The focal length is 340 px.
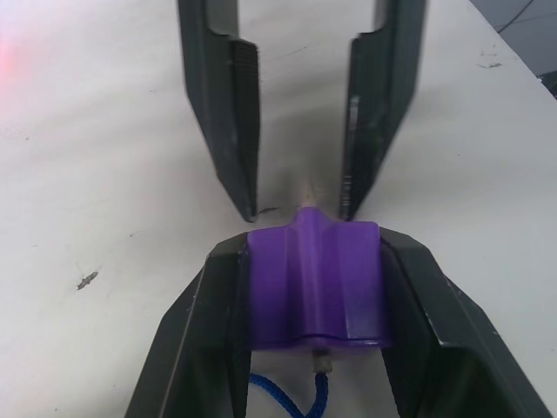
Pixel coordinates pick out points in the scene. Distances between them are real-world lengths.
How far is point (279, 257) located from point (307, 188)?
0.04 metres

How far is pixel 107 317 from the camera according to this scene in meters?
0.10

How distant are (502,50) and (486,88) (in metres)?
0.02

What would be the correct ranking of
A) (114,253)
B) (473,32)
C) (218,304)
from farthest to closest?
(473,32)
(114,253)
(218,304)

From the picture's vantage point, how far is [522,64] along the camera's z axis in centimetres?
12.5

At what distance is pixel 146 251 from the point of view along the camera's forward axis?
0.360 feet

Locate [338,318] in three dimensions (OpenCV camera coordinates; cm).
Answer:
(1.2, 2.3, 6.9)

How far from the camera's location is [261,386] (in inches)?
3.37

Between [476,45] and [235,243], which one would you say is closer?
[235,243]

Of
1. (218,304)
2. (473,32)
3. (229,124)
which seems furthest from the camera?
(473,32)

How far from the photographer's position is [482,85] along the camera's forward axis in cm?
12.1

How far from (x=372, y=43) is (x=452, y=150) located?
5.0cm

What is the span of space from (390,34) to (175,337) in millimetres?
77

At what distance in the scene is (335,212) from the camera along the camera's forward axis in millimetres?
106

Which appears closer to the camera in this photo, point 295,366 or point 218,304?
point 218,304

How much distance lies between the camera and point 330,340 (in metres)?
0.07

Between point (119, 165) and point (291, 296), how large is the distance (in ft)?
0.29

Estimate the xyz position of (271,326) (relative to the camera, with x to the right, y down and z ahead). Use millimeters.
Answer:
(-2, 25, 73)

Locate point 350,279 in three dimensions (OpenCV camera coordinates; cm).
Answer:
(1.5, 1.5, 7.4)

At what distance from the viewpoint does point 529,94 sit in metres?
0.12

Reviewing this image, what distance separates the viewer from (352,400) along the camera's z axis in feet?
0.27

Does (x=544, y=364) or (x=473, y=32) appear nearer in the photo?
(x=544, y=364)

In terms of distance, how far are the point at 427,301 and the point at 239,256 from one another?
3.9 cm
